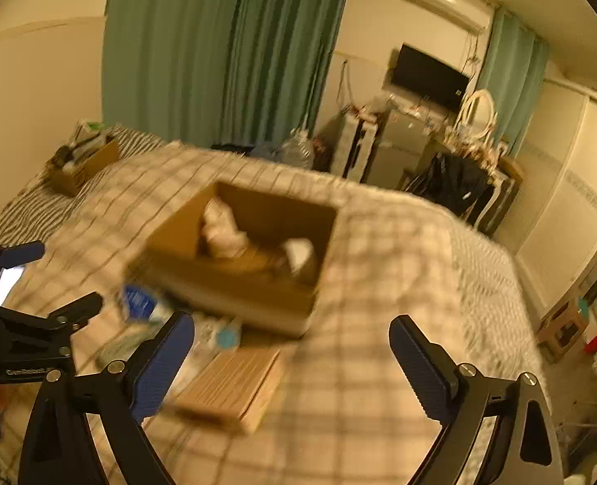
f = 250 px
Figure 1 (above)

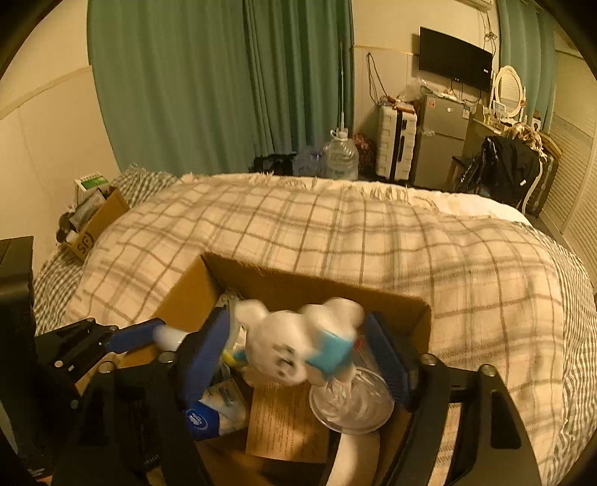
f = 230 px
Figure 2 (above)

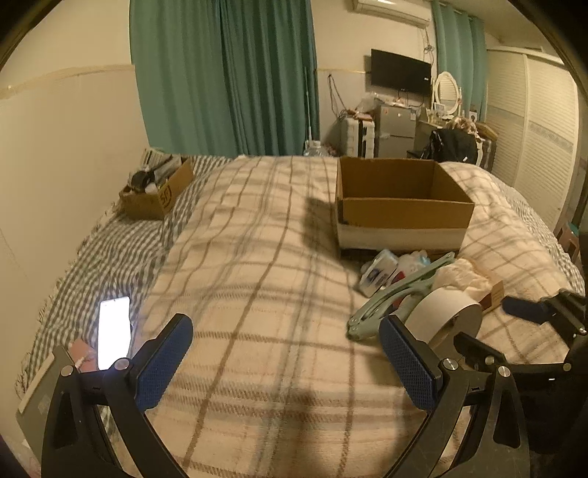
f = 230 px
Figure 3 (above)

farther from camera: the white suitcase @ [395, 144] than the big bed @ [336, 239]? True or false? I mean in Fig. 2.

True.

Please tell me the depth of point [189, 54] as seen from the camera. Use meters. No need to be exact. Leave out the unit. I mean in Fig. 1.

1.2

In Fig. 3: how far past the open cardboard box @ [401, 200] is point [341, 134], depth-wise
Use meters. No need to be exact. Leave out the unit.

1.7

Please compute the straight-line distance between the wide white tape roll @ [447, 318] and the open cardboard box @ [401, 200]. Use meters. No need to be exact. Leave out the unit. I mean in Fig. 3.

0.2

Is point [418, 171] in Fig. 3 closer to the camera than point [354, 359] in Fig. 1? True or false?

False.

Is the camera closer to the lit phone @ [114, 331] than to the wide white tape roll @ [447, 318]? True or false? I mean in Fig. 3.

False.

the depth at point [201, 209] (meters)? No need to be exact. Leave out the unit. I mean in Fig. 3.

0.4

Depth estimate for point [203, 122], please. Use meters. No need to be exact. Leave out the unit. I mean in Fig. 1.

1.9

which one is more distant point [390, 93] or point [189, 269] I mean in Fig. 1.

point [390, 93]

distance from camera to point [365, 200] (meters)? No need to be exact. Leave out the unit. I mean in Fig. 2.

0.4

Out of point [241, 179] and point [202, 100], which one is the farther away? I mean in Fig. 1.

point [202, 100]

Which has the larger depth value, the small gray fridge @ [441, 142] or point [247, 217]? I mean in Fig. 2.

small gray fridge @ [441, 142]

